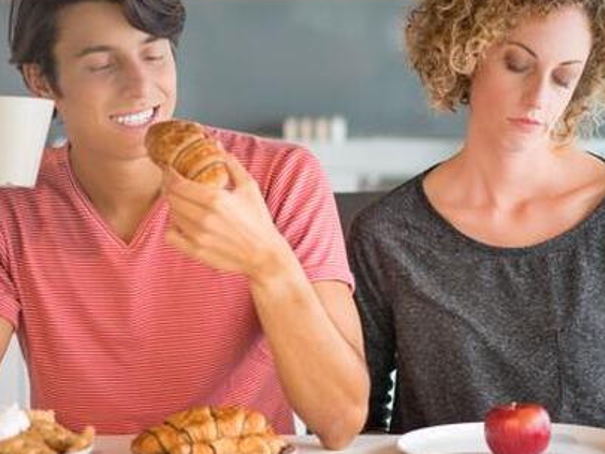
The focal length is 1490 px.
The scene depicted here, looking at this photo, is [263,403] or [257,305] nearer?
[257,305]

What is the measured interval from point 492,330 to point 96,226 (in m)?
0.53

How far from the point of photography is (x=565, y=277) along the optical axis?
1.89 metres

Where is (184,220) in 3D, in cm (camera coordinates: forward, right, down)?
(139, -11, -1)

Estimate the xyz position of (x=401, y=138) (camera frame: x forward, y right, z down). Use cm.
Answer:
(396, 26, -24)

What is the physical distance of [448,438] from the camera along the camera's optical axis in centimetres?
147

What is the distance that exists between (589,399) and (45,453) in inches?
33.1

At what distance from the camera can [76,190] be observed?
1.73 meters

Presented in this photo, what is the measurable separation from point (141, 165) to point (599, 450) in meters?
0.61

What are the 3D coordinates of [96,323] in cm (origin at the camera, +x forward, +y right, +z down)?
(168, -23, 11)

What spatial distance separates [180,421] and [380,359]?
2.07ft

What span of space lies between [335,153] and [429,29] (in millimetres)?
1728

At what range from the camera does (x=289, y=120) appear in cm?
396

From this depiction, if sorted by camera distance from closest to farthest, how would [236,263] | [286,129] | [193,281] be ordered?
[236,263] → [193,281] → [286,129]

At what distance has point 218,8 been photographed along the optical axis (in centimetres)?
411

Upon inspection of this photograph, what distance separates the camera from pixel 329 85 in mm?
4107

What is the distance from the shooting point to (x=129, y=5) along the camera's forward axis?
1654 mm

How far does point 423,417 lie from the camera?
190 centimetres

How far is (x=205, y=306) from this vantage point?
5.49 ft

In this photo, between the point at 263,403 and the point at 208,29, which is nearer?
the point at 263,403

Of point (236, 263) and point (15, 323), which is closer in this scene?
point (236, 263)

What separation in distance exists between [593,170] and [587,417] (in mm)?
332

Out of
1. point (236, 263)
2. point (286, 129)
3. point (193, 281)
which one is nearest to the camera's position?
point (236, 263)
